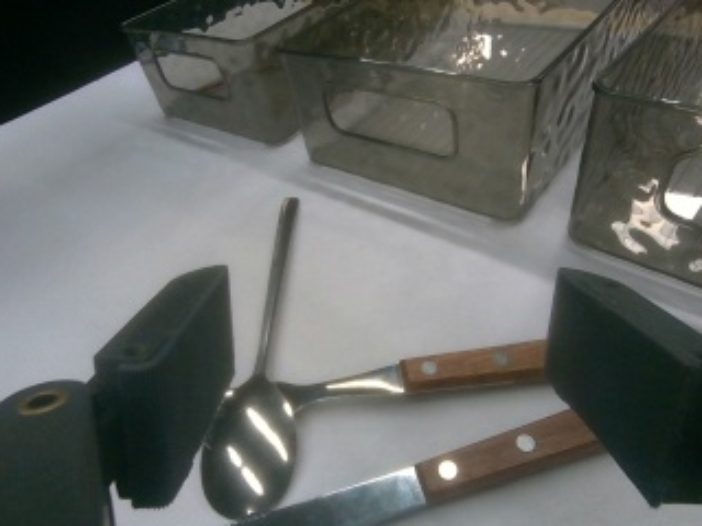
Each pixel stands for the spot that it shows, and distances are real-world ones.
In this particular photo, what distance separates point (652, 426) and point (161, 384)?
7.3 cm

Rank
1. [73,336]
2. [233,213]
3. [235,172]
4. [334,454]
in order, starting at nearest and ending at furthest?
1. [334,454]
2. [73,336]
3. [233,213]
4. [235,172]

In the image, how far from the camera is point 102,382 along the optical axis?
65 mm

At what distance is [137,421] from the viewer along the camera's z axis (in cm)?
6.6

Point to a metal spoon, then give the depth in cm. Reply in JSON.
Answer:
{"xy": [248, 437], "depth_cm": 18.3}

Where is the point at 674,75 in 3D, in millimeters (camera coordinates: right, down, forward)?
(182, -106, 268)

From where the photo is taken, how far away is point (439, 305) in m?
0.218

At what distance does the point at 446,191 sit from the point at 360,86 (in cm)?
7.1

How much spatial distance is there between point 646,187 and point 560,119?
0.212ft

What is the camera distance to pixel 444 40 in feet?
1.346

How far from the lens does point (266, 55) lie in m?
0.303

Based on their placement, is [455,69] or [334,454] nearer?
[334,454]

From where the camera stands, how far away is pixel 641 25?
0.954 feet

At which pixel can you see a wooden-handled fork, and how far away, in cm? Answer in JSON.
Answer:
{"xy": [474, 367], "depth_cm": 17.8}

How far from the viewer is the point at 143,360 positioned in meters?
0.065

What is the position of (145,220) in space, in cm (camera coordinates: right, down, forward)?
(-13.3, -2.8, 30.6)

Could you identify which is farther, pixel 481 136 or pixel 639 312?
pixel 481 136

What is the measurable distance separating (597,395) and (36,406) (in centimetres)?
9.0

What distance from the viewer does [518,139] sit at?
0.212 m
